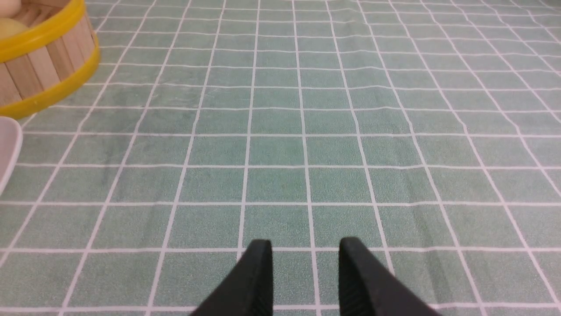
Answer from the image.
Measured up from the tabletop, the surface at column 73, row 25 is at 54 mm.
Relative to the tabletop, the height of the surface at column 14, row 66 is 46 mm.
